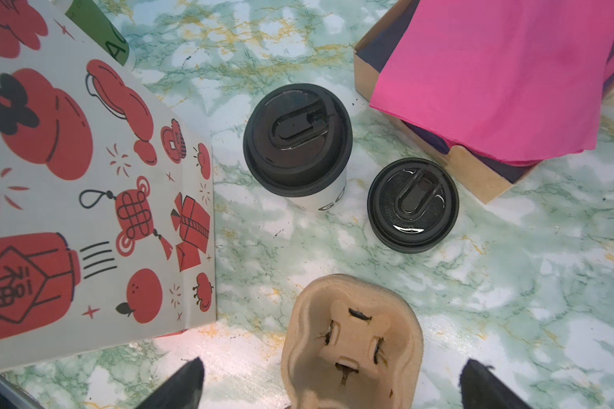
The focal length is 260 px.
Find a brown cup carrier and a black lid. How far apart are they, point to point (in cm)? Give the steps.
Brown cup carrier: at (352, 351), depth ≈ 24.3 cm
Black lid: at (413, 197), depth ≈ 25.4 cm
Gap in the image plane ≈ 14.5 cm
Depth gap = 25.4 − 24.3 = 1.1 cm
Total distance = √(gap in the image plane² + depth gap²) = √(14.5² + 1.1²) = 14.5 cm
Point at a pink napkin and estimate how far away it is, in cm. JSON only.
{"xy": [492, 75], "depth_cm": 25.6}
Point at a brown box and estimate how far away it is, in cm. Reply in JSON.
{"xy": [479, 178], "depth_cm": 25.9}
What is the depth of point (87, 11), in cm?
32.4
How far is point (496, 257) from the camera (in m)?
0.274
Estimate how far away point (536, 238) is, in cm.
27.2
